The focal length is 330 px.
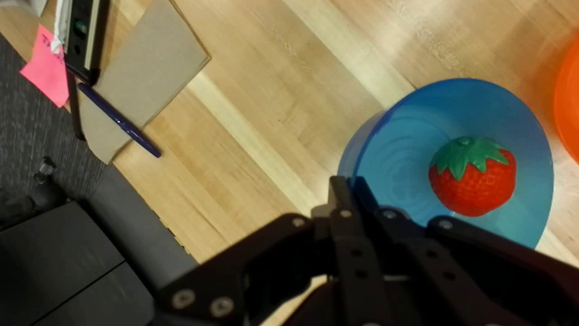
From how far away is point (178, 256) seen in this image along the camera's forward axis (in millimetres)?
1624

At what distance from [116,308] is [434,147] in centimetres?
167.8

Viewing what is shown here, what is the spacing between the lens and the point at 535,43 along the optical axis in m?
0.221

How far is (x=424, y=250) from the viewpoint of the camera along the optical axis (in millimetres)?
98

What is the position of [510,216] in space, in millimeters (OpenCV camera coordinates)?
(122, 29, 184)

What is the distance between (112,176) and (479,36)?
68.78 inches

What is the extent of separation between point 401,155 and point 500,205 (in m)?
0.059

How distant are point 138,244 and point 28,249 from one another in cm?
45.4

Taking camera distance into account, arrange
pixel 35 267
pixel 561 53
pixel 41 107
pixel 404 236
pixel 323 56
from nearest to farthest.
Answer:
pixel 404 236 → pixel 561 53 → pixel 323 56 → pixel 35 267 → pixel 41 107

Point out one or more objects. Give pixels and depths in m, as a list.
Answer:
- red toy strawberry [475, 190]: 0.182 m
- translucent blue bowl [470, 97]: 0.178 m
- dark pen [120, 120]: 0.407 m

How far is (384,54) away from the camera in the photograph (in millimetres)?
264

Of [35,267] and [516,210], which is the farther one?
[35,267]

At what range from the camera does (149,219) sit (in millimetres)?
1628

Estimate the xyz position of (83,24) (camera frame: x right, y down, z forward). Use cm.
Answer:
(-23.1, -15.5, 37.1)

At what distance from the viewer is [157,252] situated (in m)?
1.677

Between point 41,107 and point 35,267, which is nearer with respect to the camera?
point 35,267

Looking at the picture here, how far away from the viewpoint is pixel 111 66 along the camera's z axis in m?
0.392

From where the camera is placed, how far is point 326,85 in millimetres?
292
